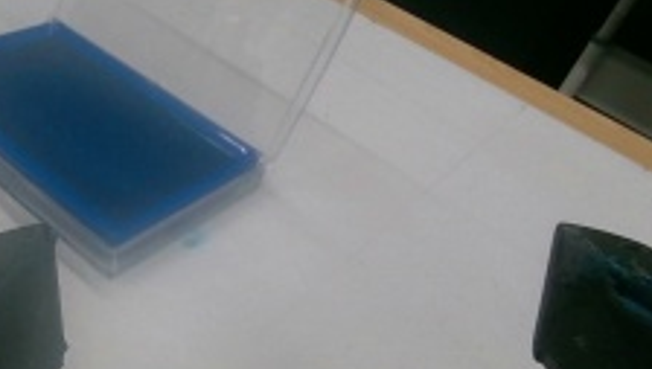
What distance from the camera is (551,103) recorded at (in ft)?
1.602

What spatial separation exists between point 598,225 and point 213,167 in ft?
0.662

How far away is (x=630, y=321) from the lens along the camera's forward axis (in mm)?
81

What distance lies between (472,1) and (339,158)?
1.596m

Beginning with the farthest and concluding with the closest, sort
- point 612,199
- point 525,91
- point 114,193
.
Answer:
point 525,91
point 612,199
point 114,193

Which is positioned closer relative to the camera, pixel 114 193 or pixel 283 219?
pixel 114 193

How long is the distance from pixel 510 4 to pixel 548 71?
19.7 cm

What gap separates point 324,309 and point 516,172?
0.168 metres

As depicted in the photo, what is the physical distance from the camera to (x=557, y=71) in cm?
169.6

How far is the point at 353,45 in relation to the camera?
423 millimetres

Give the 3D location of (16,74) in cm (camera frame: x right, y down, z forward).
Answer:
(-13.3, -4.8, 26.2)

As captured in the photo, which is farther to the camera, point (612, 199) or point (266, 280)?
point (612, 199)

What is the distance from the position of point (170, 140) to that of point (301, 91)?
2.30 inches

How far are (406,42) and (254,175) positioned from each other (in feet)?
0.729

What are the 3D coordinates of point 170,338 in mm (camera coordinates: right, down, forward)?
(-51, 50, 198)

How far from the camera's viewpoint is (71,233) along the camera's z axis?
0.695ft

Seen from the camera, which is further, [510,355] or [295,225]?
[295,225]

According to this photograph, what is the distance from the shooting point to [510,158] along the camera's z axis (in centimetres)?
36.5

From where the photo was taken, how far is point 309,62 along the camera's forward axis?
0.266 metres

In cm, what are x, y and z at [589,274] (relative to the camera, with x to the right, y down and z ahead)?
(3.5, 1.2, 8.9)

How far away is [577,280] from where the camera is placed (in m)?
0.091

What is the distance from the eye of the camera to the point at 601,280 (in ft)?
0.286

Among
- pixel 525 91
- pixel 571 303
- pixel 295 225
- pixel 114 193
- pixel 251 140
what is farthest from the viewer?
pixel 525 91
